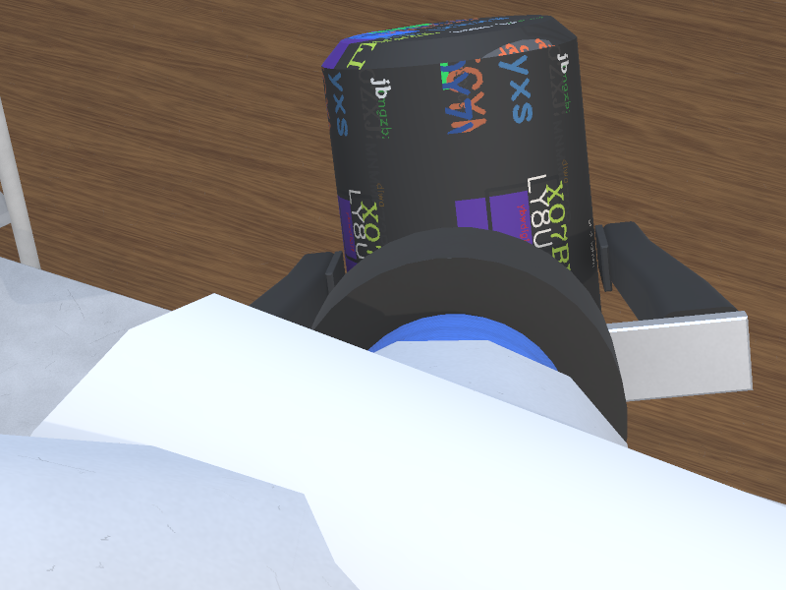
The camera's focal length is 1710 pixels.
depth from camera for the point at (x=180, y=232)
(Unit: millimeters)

2413 mm

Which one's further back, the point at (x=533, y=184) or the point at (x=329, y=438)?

the point at (x=533, y=184)

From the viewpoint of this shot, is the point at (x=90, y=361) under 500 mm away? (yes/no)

no

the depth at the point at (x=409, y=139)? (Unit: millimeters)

454 mm

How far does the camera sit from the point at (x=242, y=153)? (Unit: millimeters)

2540 mm

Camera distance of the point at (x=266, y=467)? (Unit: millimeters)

193 mm

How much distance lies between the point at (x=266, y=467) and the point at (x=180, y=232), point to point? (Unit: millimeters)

2241 mm

